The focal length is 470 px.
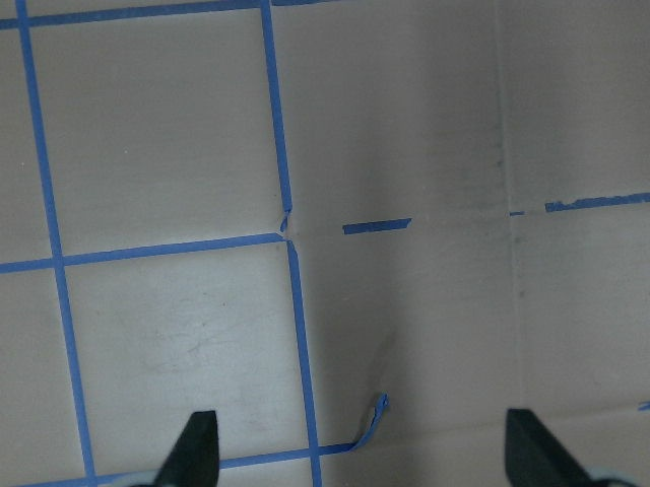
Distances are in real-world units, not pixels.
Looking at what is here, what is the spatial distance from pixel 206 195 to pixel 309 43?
191 millimetres

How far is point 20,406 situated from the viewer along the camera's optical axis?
49.7cm

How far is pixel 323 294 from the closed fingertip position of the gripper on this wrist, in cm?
34.9

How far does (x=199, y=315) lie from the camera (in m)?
0.502

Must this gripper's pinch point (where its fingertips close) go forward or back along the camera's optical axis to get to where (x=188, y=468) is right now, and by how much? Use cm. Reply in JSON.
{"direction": "back", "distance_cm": 4.6}

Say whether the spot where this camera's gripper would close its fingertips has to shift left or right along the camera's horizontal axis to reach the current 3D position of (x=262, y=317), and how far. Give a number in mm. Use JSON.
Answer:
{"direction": "left", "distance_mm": 84}

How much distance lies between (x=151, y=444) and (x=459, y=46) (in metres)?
0.542

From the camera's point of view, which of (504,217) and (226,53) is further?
(504,217)

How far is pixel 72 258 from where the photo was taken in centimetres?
48.9

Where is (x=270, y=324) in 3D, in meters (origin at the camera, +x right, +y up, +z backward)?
(-0.063, -0.088, -0.508)

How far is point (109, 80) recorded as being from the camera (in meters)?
0.478

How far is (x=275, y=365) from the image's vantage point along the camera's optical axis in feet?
1.679

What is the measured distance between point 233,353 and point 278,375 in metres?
0.055

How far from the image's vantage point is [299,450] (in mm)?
521

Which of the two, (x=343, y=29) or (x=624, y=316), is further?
(x=624, y=316)

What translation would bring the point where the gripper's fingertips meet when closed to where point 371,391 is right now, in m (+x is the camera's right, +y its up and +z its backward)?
(0.035, -0.106, -0.360)

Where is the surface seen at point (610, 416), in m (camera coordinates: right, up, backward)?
(0.326, -0.201, -0.541)

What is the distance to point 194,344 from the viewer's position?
504 millimetres

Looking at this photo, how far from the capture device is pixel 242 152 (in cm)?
49.2

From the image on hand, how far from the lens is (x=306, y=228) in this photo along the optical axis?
502mm

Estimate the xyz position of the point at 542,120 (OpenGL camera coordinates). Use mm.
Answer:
(232, 134, -510)

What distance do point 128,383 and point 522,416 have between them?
46.6 cm

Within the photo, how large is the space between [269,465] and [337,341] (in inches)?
6.20

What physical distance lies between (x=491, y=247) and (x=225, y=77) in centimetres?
33.6
